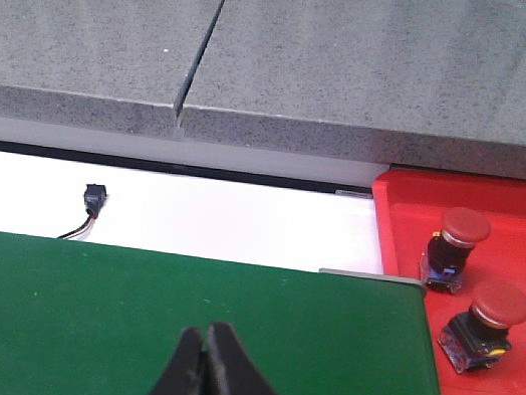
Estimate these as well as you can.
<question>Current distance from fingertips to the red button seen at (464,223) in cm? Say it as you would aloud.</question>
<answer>thirty-six centimetres</answer>
